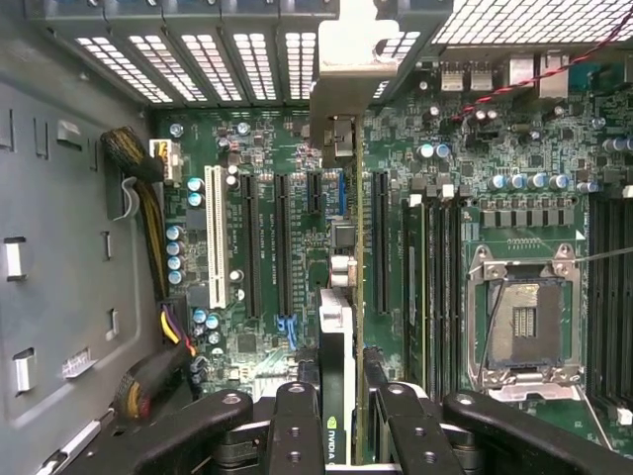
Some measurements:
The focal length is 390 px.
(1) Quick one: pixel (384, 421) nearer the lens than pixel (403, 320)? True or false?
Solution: True
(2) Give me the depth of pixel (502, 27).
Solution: Somewhere near 7.6 inches.
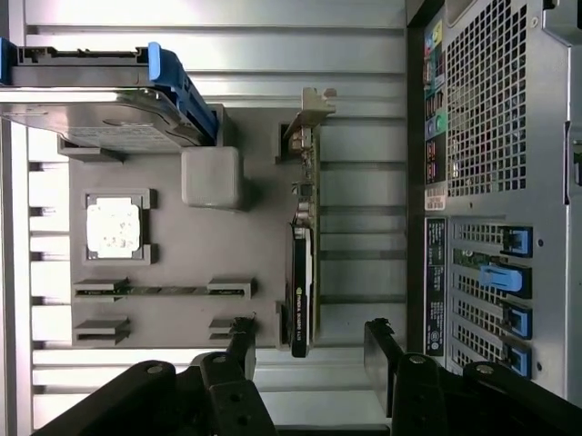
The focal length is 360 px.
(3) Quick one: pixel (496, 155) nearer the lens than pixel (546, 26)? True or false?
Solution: False
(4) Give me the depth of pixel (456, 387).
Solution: Somewhere near 3.7 inches.
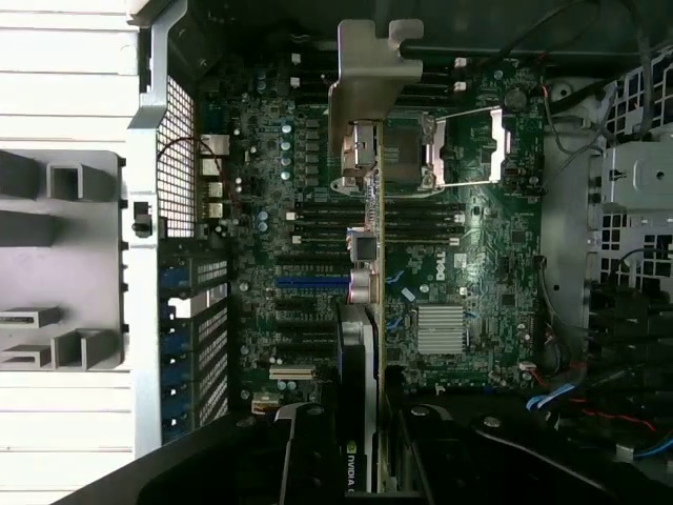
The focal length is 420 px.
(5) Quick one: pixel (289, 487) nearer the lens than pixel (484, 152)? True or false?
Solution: True
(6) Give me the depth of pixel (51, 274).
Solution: Somewhere near 15.4 inches.
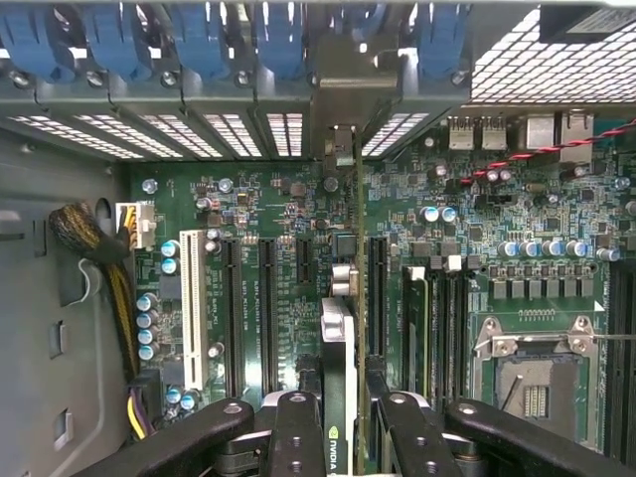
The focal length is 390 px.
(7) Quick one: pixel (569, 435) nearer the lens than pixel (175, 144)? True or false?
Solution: False
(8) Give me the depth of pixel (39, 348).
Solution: Somewhere near 5.9 inches.
